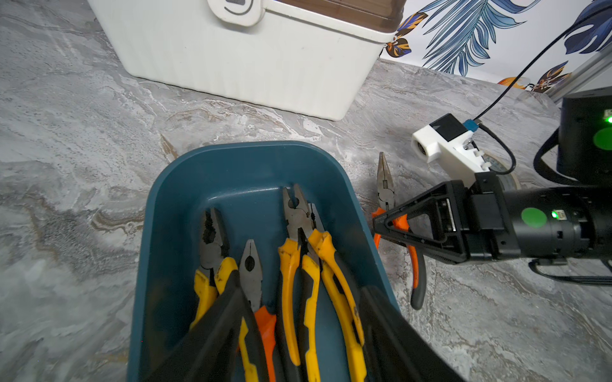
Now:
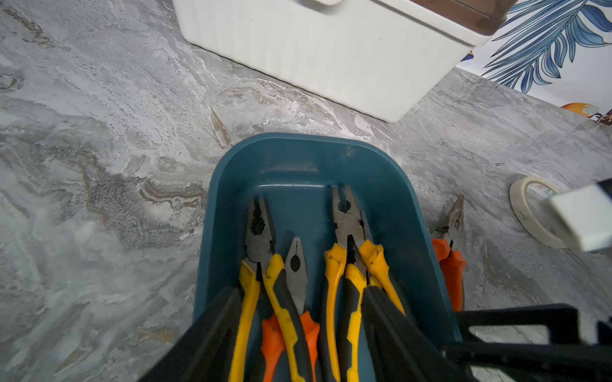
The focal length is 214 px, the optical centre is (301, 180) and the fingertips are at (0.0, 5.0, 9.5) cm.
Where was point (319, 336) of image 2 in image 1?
[277, 326]
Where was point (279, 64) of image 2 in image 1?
[222, 83]
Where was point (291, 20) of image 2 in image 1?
[221, 43]
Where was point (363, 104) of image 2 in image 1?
[308, 108]
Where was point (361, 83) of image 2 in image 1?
[299, 89]
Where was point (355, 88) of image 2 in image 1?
[295, 95]
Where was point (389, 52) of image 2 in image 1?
[315, 58]
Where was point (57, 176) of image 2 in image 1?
[4, 222]
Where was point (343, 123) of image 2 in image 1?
[292, 128]
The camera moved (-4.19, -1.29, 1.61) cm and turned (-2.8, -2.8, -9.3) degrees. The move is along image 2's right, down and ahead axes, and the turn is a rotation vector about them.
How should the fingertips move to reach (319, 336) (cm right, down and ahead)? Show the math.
In image 1: (277, 326)
Lens distortion: small
Without the rotation = (277, 326) rotated by (2.8, 2.8, 9.3) degrees = (267, 306)
Shift in x = 267 - 319 = -52 px
Pixels from centre = 267 - 301 = -34 px
Depth = (focal length * move right - pixels from centre * move ahead) / shift = (214 * (-4.19) - (-34) * 1.61) / (-52) = (-896.66 - (-54.74)) / (-52) = -841.92 / (-52) = 16.2 cm
Right of the camera: about 1.4 cm
Down from the camera: about 11.1 cm
Offset = (right, down, depth) - fingertips = (1.4, 11.1, 16.2) - (0.0, 5.0, 9.5) = (1.4, 6.1, 6.7) cm
Between the fingers? no
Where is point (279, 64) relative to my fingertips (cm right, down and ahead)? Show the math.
In image 1: (222, 83)
Lens distortion: small
Without the rotation = (222, 83) rotated by (2.8, 2.8, 9.3) degrees = (249, 61)
Shift in x = 249 - 279 = -30 px
Pixels from centre = 249 - 301 = -52 px
Depth = (focal length * move right - pixels from centre * move ahead) / shift = (214 * (-4.19) - (-52) * 1.61) / (-30) = (-896.66 - (-83.72)) / (-30) = -812.94 / (-30) = 27.1 cm
Right of the camera: about -2.8 cm
Down from the camera: about -13.8 cm
Offset = (right, down, depth) - fingertips = (-2.8, -13.8, 27.1) - (0.0, 5.0, 9.5) = (-2.8, -18.8, 17.6) cm
Between the fingers? no
